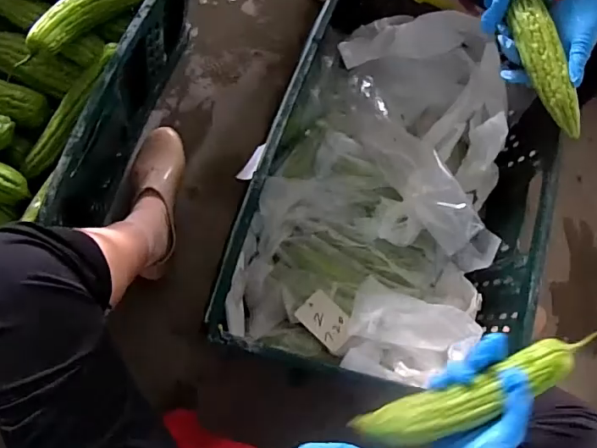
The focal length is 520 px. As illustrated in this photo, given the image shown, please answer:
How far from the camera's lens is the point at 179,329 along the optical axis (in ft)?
2.955

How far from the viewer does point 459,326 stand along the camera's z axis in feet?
2.354

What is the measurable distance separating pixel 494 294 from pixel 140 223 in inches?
20.52

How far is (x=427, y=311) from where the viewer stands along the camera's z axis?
726mm

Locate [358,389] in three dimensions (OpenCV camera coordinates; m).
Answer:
(0.099, 0.294, 0.897)

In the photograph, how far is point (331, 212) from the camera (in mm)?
833

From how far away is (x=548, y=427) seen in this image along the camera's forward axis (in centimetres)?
47.0

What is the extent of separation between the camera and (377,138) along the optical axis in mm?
790

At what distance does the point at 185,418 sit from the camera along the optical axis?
29.75 inches

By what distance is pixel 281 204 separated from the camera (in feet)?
2.640

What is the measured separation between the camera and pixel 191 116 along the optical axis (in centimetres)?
90.1

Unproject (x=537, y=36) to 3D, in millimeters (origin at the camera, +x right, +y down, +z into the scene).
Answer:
(265, -219, 526)

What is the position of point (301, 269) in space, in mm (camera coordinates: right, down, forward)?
(4, 68, 795)
